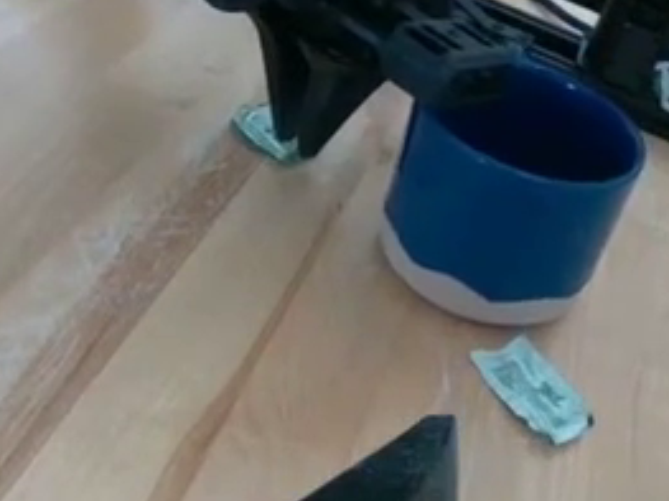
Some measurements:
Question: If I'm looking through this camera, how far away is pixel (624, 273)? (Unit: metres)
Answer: 0.423

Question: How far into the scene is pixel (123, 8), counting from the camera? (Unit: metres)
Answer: 0.510

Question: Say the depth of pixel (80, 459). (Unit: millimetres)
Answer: 285

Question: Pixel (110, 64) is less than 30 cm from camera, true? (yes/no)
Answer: No.

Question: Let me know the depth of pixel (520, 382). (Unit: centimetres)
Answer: 34.4

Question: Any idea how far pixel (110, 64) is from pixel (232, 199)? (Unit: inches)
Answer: 4.5

